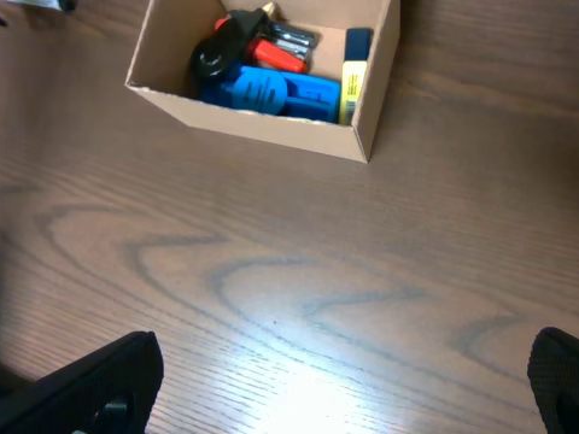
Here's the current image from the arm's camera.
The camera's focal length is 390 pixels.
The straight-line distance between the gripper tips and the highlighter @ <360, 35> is 347 mm.
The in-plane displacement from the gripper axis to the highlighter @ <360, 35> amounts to 15 mm right and 73 mm up.
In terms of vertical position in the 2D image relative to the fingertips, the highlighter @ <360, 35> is further up.
